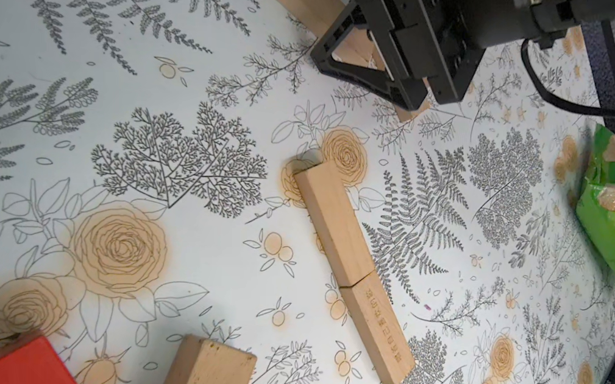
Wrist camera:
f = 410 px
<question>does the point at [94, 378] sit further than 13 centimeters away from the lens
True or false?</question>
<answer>True</answer>
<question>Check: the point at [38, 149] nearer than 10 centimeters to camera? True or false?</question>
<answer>False</answer>
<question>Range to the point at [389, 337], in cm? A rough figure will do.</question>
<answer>Approximately 27 centimeters</answer>
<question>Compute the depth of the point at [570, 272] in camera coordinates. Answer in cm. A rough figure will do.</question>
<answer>Approximately 44 centimeters</answer>
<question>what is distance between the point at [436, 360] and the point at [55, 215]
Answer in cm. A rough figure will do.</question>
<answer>Approximately 26 centimeters</answer>
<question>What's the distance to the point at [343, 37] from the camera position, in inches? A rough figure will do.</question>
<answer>Approximately 10 inches</answer>
